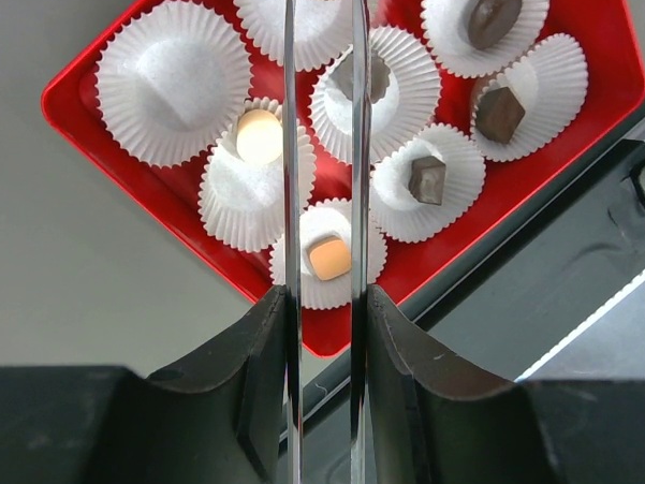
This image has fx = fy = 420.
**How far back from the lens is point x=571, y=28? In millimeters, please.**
246 millimeters

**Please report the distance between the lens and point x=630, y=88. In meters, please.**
0.239 meters

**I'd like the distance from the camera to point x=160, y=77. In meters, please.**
0.211 meters

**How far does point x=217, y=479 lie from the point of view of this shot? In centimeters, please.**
6.0 centimeters

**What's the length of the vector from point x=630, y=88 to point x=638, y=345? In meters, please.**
0.304 meters

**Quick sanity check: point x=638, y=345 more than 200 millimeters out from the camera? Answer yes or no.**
Yes

